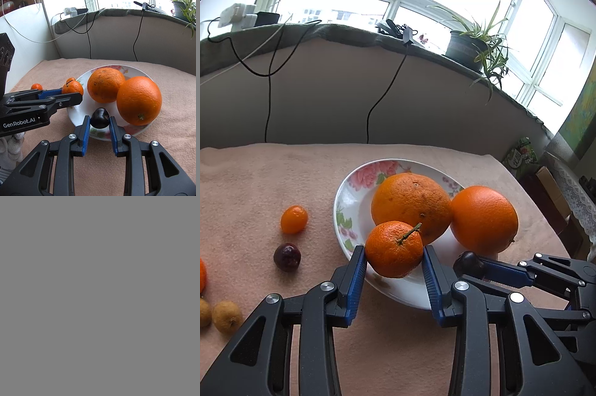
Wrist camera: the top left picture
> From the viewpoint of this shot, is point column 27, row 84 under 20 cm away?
No.
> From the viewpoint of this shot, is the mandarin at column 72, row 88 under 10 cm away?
No.
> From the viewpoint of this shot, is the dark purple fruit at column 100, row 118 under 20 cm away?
Yes.
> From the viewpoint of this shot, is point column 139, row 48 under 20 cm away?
No.
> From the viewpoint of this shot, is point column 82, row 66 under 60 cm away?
Yes.
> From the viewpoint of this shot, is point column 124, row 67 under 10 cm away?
No.
